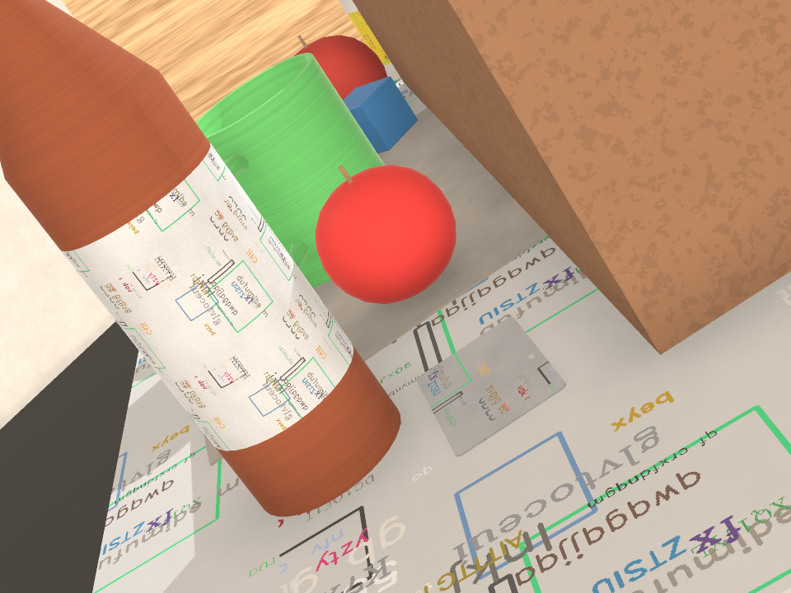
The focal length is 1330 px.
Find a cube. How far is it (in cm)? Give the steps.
Pixel: (381, 113)
Endpoints: (364, 85), (399, 139)
Apparent span = sqrt((399 - 364)**2 + (139 - 85)**2) = 64 px
True span ~ 4.7 cm
Distance = focal length * true span / apparent span = 1330 * 4.7 / 64 = 97.7 cm
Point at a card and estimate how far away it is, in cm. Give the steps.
Pixel: (489, 385)
Endpoints: (436, 418), (539, 350)
Apparent span = sqrt((539 - 436)**2 + (418 - 350)**2) = 123 px
True span ~ 5.4 cm
Distance = focal length * true span / apparent span = 1330 * 5.4 / 123 = 58.4 cm
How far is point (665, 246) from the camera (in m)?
0.506
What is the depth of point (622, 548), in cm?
43.6
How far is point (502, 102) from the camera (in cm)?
49.9
